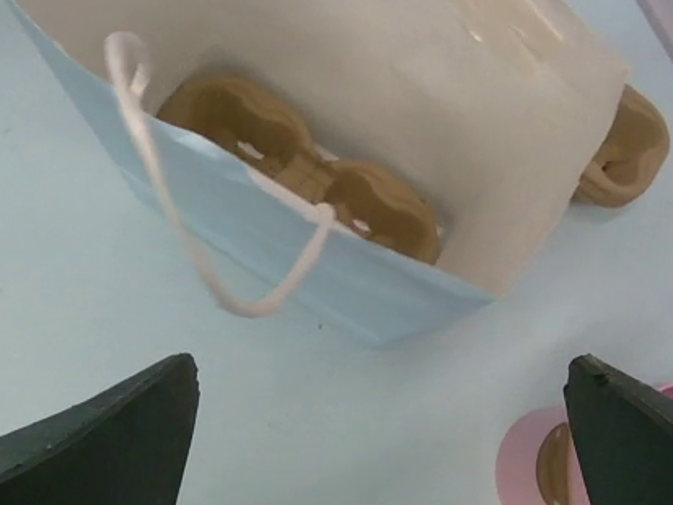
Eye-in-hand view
**Question:** How far is pixel (318,113) from where the picture was taken in cm? Round it. Number only.
**Answer:** 36

**Question:** From where this photo was taken, how far away is pixel (561,25) in cm? Round it. Number only.
**Answer:** 24

**Question:** Camera-wise, pixel (515,504) or pixel (660,46), which is closer?
**Answer:** pixel (515,504)

**Question:** What's the as-the-crow-flies distance from pixel (400,109) to pixel (39,88) in cm? Round it. Number only.
**Answer:** 31

